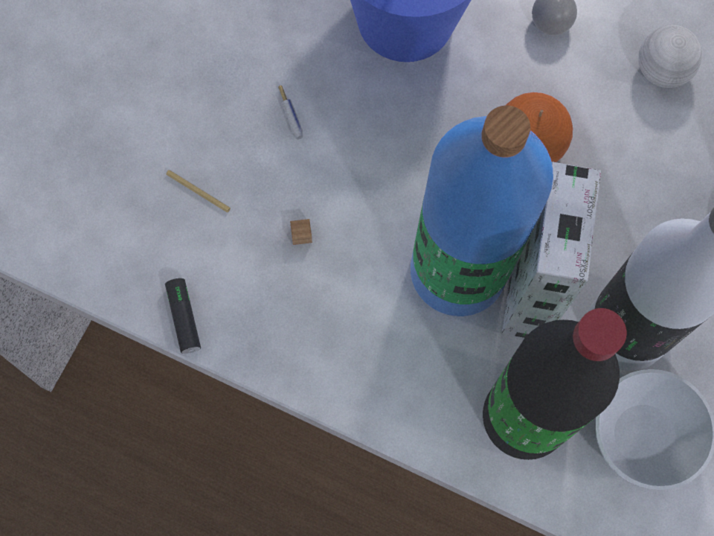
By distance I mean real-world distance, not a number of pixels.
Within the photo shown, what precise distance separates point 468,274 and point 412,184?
0.18 meters

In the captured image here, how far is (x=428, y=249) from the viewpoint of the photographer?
35.73 inches

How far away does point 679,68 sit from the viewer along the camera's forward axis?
104.6 centimetres

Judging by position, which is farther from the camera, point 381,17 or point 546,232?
point 381,17

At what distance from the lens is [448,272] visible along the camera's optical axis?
0.91m

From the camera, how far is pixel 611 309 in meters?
0.92

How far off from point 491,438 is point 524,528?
3.190 ft

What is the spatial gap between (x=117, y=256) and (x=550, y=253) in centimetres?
40.6

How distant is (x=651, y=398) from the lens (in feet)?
3.26

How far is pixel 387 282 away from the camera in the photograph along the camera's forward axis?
3.380 ft

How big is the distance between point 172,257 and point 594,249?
1.263 ft

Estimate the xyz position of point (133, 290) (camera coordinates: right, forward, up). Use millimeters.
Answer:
(-201, 1024, -20)

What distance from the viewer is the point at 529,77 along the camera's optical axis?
3.588 feet

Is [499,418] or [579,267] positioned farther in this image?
[499,418]

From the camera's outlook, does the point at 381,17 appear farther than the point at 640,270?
Yes

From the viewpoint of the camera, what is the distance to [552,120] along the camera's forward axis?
1011 millimetres

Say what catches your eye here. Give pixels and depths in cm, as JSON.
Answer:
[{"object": "box", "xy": [554, 252], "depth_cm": 84.4}, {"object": "cube", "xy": [301, 231], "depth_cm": 102.5}]

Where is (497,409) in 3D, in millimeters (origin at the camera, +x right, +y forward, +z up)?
(112, 912, -113)
